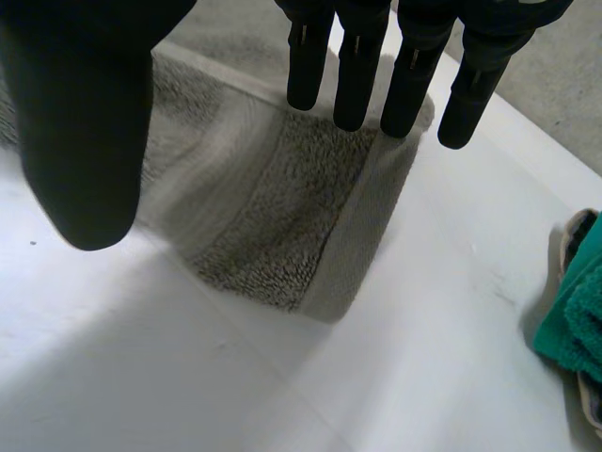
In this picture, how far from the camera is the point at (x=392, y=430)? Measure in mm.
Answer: 161 millimetres.
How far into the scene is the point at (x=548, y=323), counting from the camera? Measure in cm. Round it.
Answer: That's 21 centimetres.
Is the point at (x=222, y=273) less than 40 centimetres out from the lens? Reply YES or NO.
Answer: YES
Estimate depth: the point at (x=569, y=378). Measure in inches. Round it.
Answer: Close to 9 inches.
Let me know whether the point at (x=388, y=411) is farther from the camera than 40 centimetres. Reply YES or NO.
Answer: NO
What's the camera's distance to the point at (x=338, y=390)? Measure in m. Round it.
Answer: Looks like 0.16 metres.
